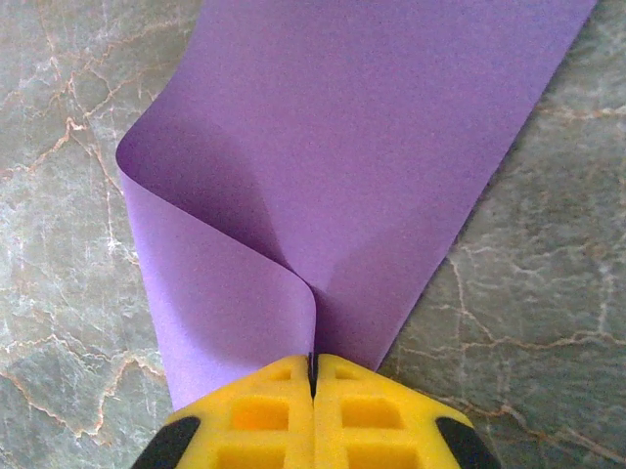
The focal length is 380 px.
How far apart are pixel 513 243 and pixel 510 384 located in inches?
1.08

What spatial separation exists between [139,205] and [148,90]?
38mm

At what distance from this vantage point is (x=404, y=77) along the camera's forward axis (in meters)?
0.080

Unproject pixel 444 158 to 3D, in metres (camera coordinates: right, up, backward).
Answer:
(0.026, 0.015, -0.077)

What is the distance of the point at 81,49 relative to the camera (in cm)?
14.4

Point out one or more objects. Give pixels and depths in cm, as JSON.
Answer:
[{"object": "paper", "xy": [363, 127], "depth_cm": 8.6}]

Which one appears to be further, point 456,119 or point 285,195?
point 285,195

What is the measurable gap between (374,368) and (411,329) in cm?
1.3

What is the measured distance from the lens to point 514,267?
7.2 cm

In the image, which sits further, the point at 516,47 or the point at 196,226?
the point at 196,226

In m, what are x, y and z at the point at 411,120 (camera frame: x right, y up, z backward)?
(0.020, 0.023, -0.080)

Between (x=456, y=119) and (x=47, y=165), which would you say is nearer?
(x=456, y=119)

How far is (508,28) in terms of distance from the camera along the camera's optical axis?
0.230ft

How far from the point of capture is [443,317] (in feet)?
0.261

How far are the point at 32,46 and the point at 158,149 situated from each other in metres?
0.097

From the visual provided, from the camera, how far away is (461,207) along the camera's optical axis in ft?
0.250

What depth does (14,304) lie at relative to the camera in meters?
0.184

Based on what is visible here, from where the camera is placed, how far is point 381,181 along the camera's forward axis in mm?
84
